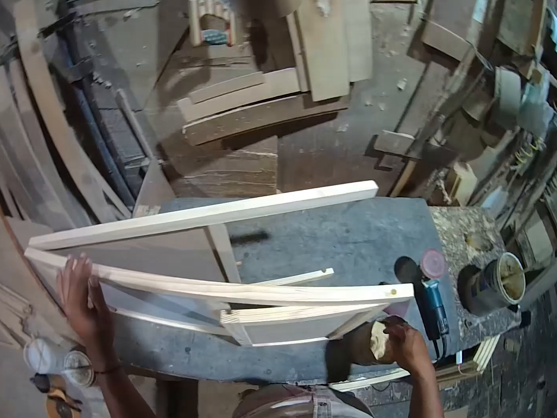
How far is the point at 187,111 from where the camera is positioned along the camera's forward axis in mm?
653

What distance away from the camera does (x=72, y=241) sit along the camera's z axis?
1.072 ft

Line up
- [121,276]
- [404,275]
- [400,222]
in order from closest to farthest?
[121,276] < [404,275] < [400,222]

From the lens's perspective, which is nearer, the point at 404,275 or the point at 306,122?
the point at 404,275

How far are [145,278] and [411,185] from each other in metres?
1.475

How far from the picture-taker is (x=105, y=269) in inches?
11.31

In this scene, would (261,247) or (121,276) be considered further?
(261,247)

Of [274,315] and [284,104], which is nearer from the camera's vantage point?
[274,315]

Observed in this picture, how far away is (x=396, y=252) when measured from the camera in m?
0.762

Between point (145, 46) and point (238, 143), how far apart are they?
510mm

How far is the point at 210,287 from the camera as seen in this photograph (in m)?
0.295

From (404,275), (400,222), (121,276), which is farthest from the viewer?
(400,222)

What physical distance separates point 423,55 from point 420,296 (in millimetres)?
786

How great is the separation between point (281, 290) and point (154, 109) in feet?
2.629

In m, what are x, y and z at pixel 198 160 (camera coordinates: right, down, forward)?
(-0.347, -0.216, 1.033)

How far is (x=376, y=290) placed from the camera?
0.992 feet

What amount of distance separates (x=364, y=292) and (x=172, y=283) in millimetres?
254

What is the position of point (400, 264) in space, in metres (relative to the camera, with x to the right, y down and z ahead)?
(0.408, 0.181, 0.734)

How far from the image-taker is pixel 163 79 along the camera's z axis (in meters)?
0.668

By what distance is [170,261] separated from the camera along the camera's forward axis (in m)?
0.634

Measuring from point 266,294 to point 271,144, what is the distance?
731 millimetres

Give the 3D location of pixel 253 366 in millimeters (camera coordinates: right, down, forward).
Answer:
(-56, 414, 550)

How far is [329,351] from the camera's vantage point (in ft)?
2.021
